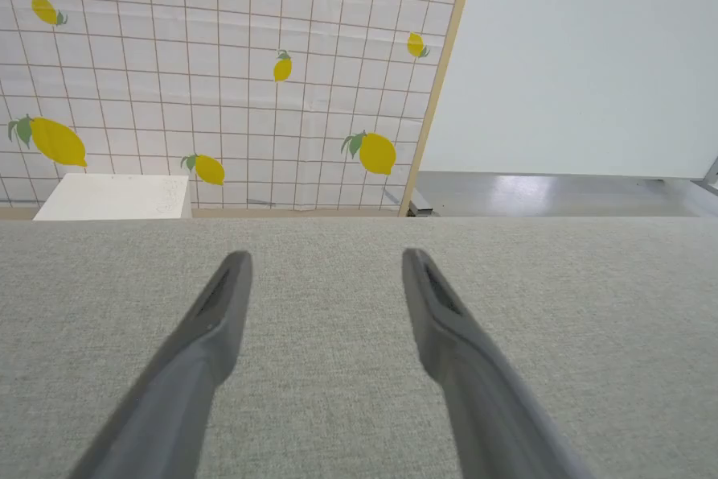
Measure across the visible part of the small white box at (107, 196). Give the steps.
Physical size ≈ 23.3 cm
Edges: (49, 196), (189, 196)
Size in pixels = 189 - 49 = 140 px
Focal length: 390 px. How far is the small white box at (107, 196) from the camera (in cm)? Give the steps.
Depth = focal length * physical size / size in pixels = 390 * 23.3 / 140 = 64.9 cm
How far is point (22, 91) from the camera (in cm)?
63.3
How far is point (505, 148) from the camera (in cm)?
107.4
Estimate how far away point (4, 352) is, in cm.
16.9
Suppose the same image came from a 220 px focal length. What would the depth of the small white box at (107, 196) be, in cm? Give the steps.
Depth = focal length * physical size / size in pixels = 220 * 23.3 / 140 = 36.6 cm
